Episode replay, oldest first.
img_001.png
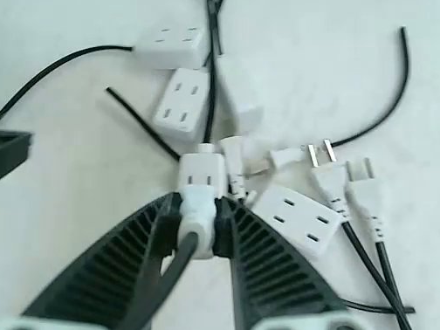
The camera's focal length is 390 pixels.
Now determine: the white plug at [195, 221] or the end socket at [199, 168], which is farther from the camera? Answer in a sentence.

I'd go with the end socket.

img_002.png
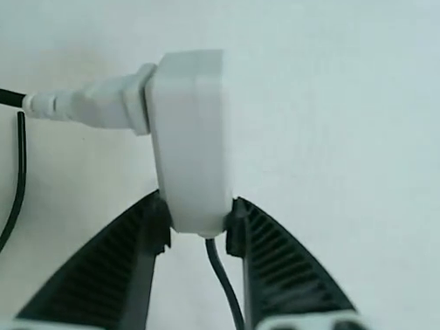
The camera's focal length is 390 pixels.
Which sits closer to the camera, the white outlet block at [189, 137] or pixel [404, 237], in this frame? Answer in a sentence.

The white outlet block at [189, 137] is nearer.

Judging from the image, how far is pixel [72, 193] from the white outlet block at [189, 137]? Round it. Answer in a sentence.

I'd say 10 cm.

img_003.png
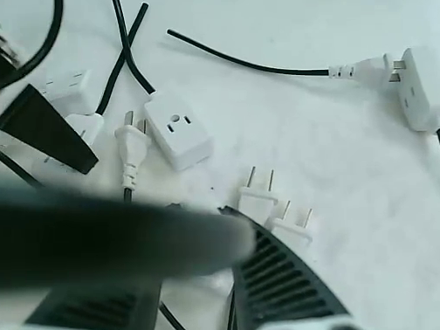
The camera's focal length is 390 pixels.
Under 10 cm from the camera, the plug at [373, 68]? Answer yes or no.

no

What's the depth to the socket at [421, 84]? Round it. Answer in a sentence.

I'd estimate 24 cm.

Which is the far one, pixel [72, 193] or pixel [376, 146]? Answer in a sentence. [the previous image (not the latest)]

Pixel [376, 146] lies farther out.

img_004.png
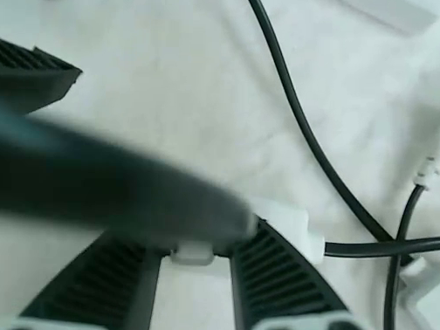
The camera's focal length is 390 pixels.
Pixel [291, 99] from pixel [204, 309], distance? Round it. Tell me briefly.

Somewhere around 9 cm.

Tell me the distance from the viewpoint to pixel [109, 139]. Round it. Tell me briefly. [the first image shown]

Approximately 28 cm.

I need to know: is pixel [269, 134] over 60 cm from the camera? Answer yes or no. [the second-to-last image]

no

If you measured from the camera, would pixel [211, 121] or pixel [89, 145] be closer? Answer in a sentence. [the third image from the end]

The nearer one is pixel [211, 121].

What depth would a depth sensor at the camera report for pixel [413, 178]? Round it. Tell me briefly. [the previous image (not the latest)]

Somewhere near 24 cm.

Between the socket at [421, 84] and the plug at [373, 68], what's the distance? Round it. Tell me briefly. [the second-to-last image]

Looks like 3 cm.

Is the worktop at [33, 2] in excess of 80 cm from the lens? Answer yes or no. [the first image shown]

no

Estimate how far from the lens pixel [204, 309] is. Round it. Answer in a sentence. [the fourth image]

It's about 15 cm away.

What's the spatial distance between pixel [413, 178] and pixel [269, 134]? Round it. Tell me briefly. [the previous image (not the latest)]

Roughly 9 cm in a straight line.

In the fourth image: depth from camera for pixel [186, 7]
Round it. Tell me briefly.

Roughly 17 cm from the viewpoint.

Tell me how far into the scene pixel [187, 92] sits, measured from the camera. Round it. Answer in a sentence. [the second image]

The depth is 10 cm.

